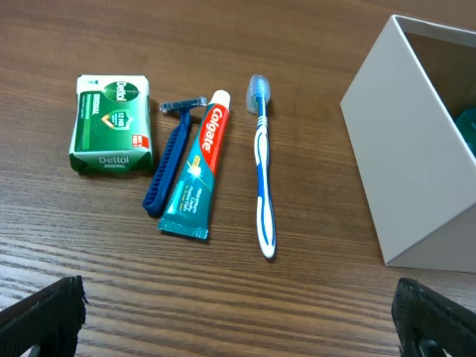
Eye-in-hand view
how far forward must the claw go to be level with the toothbrush near (258, 92)
Reply in plain English.
Around 23.9 centimeters to go.

How far forward of the tool tip is the blue razor near (155, 199), along the tool axis? Reply in plain English.
The blue razor near (155, 199) is 12.8 centimeters ahead.

remaining end effector advance to the toothpaste tube near (185, 216)? Reply in plain English.
12.2 centimeters forward.

what in-plane offset gets the end effector aligned with the toothbrush near (258, 92) in the wrist cam view
Reply in plain English.
Move 1.6 centimeters right and 1.2 centimeters up to align with the toothbrush near (258, 92).

Sideways adjustment for the toothpaste tube near (185, 216)? Reply in plain English.
Best guess: 3.8 centimeters left.

For the blue razor near (155, 199), what's the left/right correction for the gripper? Reply in plain English.
Roughly 6.0 centimeters left.

